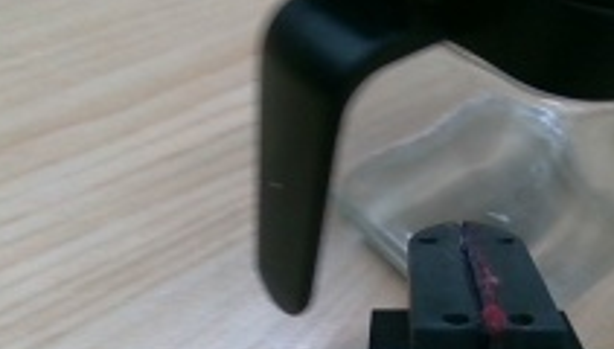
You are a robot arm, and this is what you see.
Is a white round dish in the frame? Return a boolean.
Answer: False
Locate a jar and estimate the distance from the camera (centimeters).
Answer: (539,178), 18 cm
